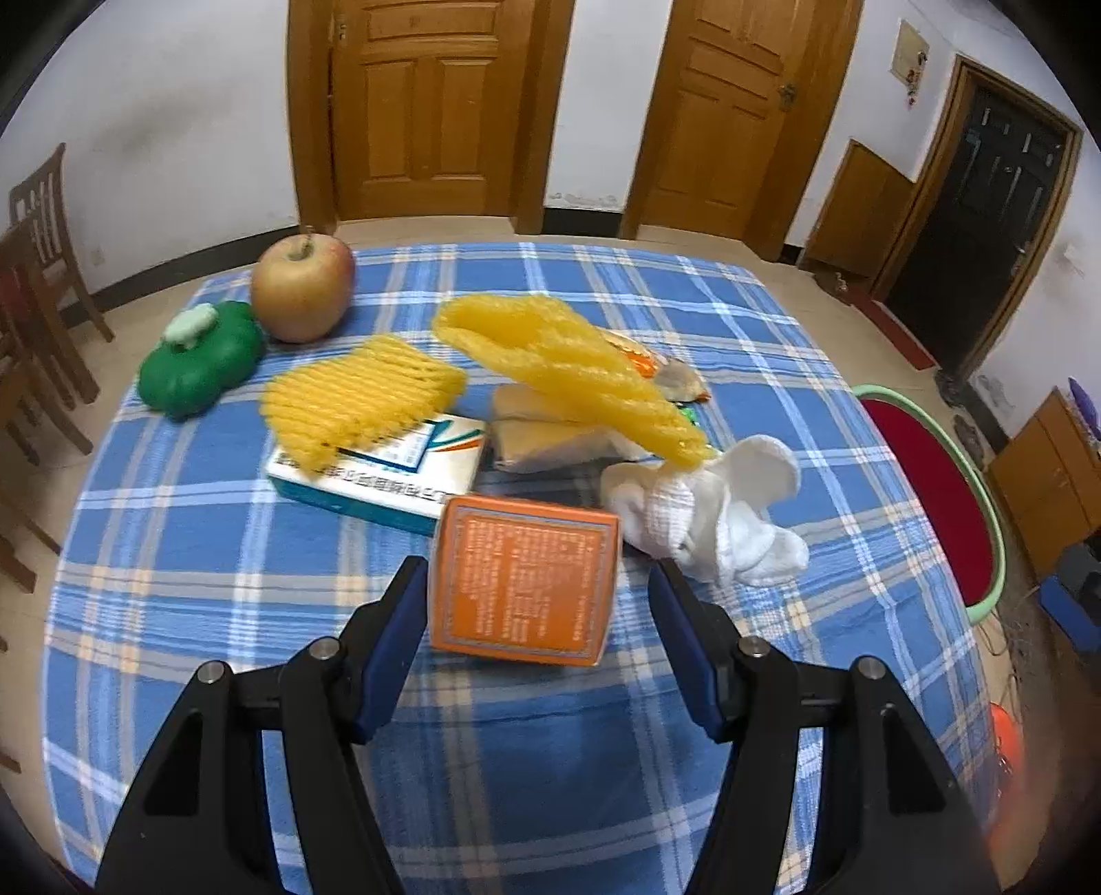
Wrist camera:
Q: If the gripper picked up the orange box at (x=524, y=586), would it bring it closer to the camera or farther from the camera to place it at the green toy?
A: farther
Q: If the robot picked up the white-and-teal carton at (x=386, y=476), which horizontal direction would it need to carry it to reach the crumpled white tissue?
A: right
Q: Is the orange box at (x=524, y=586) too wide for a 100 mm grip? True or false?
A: false
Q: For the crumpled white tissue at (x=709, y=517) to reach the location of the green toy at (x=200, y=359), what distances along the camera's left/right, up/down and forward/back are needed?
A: left by 248 mm, up by 74 mm and forward by 53 mm
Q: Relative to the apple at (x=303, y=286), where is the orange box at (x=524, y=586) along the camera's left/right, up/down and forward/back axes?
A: right by 127 mm, down by 127 mm and back by 85 mm
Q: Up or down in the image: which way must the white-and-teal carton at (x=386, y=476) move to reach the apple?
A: up
